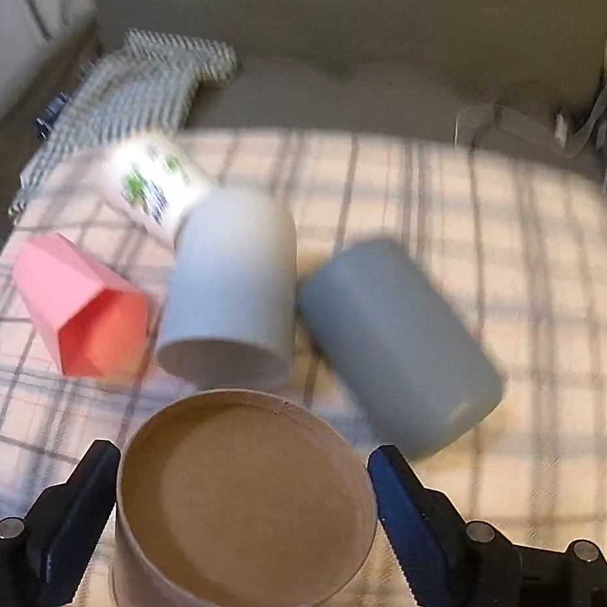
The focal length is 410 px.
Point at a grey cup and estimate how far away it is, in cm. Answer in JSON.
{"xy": [225, 330], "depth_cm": 17.7}
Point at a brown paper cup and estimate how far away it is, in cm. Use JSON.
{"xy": [247, 511], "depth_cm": 10.3}
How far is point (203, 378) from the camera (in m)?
0.23
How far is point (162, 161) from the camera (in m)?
0.24
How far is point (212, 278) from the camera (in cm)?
19.2
